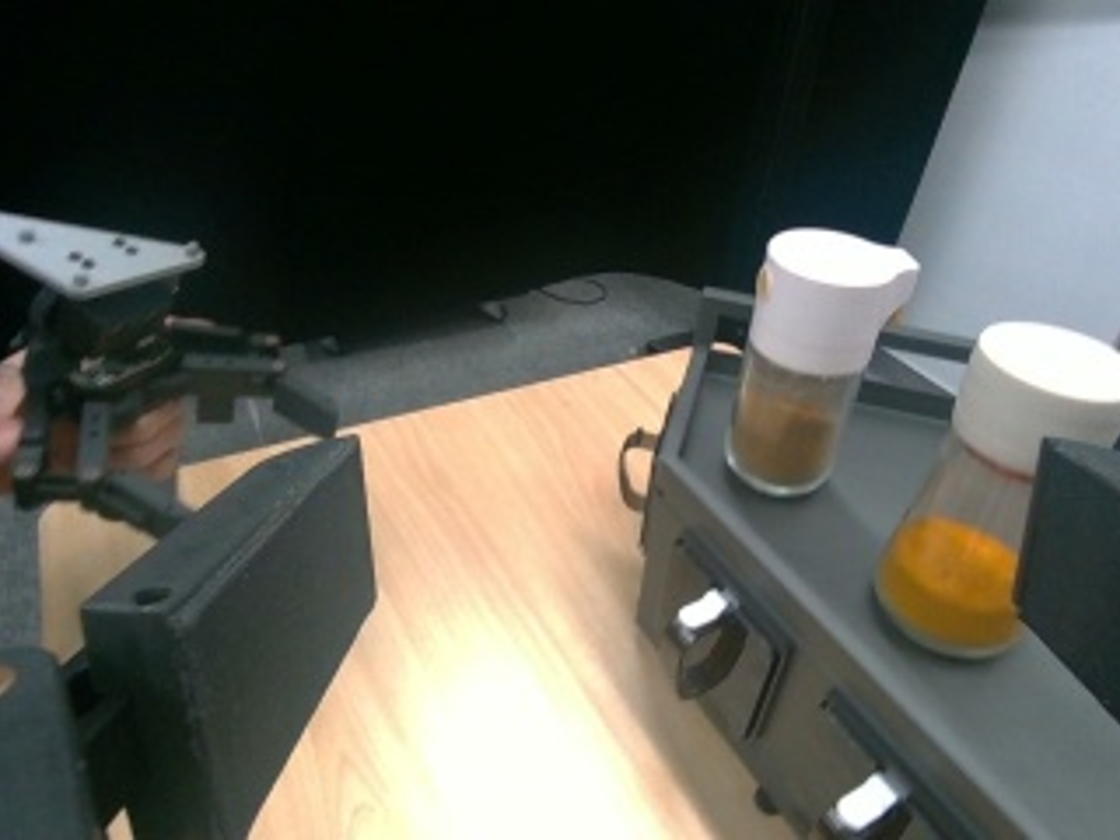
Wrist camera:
Packing a shelf left to right in the order shown in the photo, does the spice jar near 1051,386 go in after or before the lid near 834,285?
[a] after
[b] before

a

If the lid near 834,285 is tapped gently on its right side as the camera sees it, so it shifts a bit, are the spice jar near 1051,386 and the lid near 834,285 further apart or closer together afterwards?
[a] further apart
[b] closer together

a

